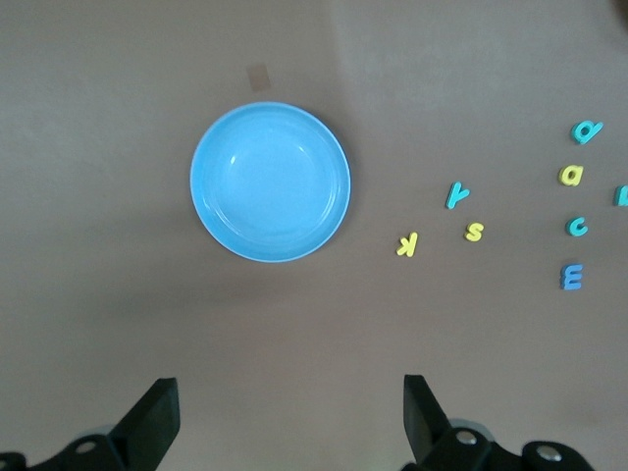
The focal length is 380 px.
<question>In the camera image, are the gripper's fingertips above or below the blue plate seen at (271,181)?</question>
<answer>below</answer>
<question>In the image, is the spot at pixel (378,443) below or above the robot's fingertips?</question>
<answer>below</answer>
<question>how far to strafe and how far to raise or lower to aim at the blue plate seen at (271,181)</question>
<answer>left by 1.9 in; up by 4.3 in</answer>
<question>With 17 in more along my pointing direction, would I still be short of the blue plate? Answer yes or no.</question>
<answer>no</answer>
